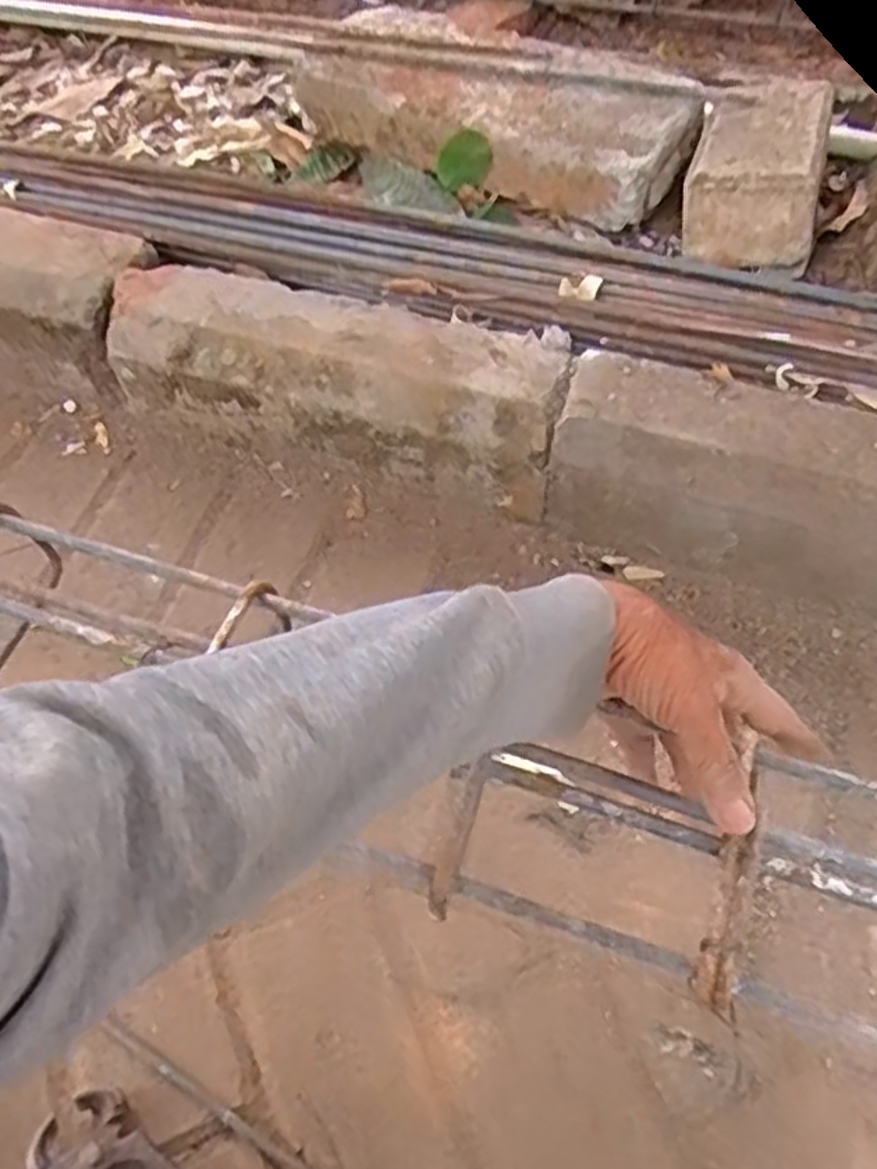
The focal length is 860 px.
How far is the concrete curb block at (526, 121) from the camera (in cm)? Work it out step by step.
Endpoints: (302, 58), (674, 182)
Actual span ~ 38.2 cm
Span in pixels = sqrt((674 - 302)**2 + (182 - 58)**2) = 392 px
Distance = focal length * actual span / span in pixels = 860 * 38.2 / 392 = 83.8 cm
